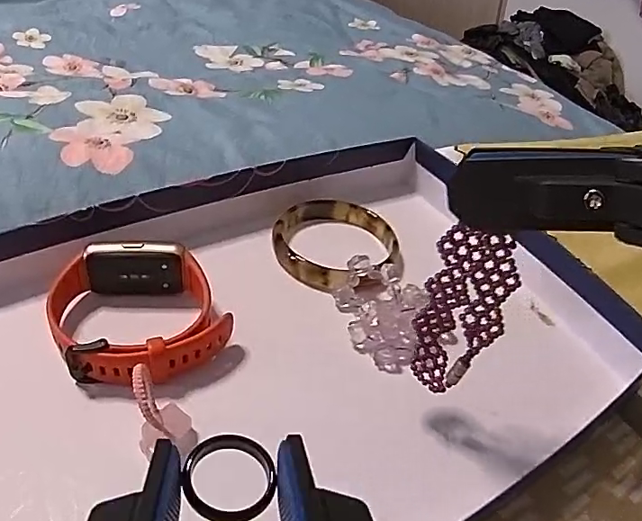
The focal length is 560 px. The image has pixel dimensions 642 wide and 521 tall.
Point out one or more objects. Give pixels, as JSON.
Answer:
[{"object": "purple bead bracelet", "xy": [466, 297]}, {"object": "black ring", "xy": [228, 479]}]

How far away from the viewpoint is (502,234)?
0.15 metres

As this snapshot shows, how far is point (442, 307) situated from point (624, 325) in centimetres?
12.1

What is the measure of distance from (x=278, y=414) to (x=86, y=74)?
1.916ft

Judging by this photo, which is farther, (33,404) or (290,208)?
(290,208)

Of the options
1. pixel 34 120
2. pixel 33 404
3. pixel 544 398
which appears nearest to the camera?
pixel 33 404

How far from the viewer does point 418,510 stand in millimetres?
171

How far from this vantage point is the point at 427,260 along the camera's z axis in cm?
28.1

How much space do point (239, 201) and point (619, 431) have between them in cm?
20.9

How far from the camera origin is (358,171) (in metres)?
0.31

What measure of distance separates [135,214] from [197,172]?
0.22m

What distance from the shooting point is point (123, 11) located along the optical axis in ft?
3.09

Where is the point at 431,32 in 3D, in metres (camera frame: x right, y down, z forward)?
(0.230, -0.448, 1.019)

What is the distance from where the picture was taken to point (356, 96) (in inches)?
26.01

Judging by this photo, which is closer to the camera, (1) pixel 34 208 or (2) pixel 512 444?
(2) pixel 512 444

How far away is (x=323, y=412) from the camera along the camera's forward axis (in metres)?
0.20

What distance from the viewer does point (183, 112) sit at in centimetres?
53.7

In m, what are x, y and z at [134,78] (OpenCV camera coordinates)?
(-0.211, -0.218, 0.603)
